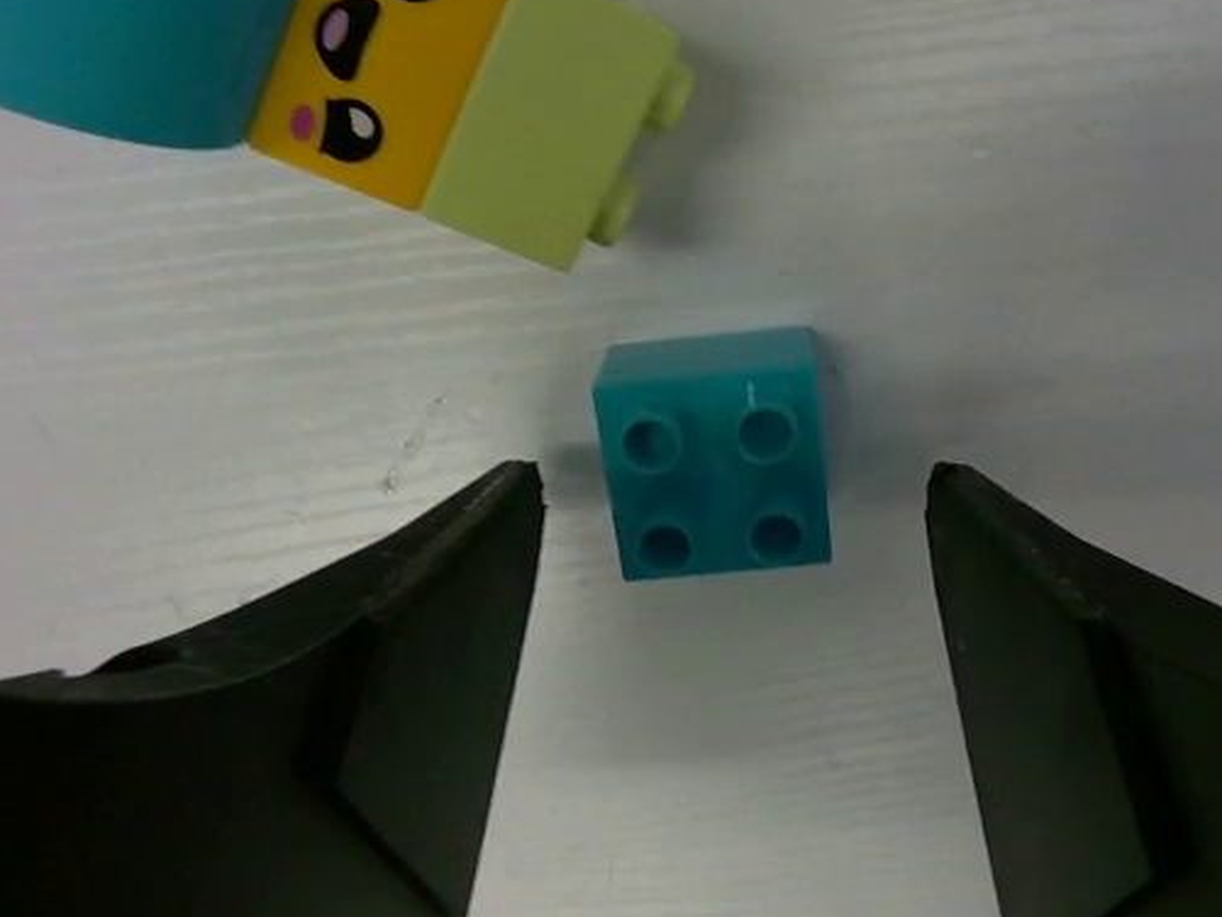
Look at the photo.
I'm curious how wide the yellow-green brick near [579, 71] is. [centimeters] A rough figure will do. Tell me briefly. roughly 2 centimeters
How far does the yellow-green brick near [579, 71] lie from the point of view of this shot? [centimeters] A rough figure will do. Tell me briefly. 11 centimeters, roughly.
